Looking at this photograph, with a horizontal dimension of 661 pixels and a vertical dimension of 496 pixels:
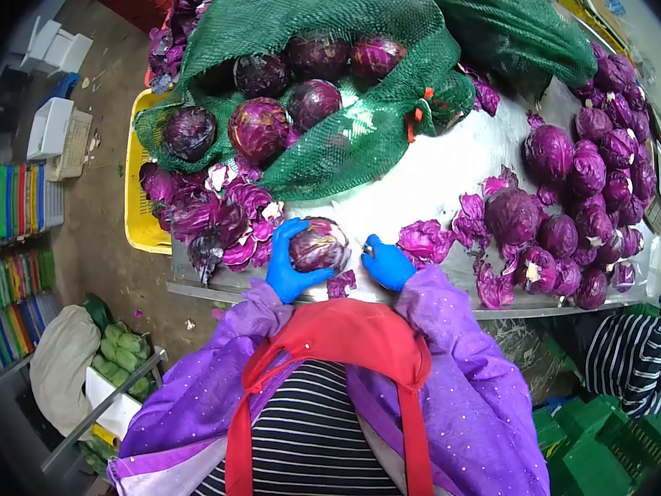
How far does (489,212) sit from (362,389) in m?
0.409

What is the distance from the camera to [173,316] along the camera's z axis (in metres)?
1.292

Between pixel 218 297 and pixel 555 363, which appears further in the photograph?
pixel 555 363

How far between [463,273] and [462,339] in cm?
20.9

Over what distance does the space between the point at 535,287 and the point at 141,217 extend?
48.38 inches

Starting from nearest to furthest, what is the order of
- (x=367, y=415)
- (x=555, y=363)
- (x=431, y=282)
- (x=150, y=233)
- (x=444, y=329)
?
(x=367, y=415) < (x=444, y=329) < (x=431, y=282) < (x=150, y=233) < (x=555, y=363)

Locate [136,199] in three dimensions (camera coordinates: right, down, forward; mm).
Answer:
(-720, -179, 727)

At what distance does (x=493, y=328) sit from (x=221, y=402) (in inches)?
59.98

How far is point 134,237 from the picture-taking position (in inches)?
29.34

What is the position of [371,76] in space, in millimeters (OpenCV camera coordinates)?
(68, -298, 366)

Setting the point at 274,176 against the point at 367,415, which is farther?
the point at 274,176

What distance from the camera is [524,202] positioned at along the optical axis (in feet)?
1.166

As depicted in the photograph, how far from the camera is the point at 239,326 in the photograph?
0.352 m

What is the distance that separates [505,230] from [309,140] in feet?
1.249

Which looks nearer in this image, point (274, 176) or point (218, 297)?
point (274, 176)

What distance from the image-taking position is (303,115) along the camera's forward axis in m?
0.380

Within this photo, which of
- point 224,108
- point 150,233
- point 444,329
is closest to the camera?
point 444,329

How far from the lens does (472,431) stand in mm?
151

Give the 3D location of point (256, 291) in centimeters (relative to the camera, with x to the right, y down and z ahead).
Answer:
(-11.4, 6.7, 37.7)

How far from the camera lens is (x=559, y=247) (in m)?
0.381

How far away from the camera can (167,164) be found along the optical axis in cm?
39.0

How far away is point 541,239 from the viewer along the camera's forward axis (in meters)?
0.434

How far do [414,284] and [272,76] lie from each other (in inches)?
16.89
